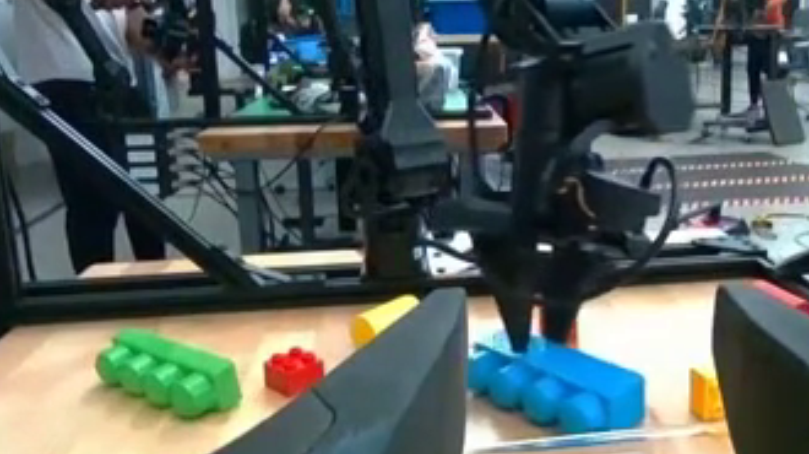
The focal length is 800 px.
> Taking x as the pixel column, increasing rightward, which object would argmin over x return: the blue block at (574, 393) or the green four-stud block at (165, 371)?
1. the green four-stud block
2. the blue block
1
> If a plate must go to the right of both the yellow block at (699, 401) and the blue block at (574, 393) in the image, which one must it go beside, the blue block at (574, 393) or the yellow block at (699, 401)?
1. the blue block
2. the yellow block
2
> To keep a tool well away from the yellow block at (699, 401), on which side of the green four-stud block at (165, 371) should it wait, left or right in the image?
1. left
2. right
1
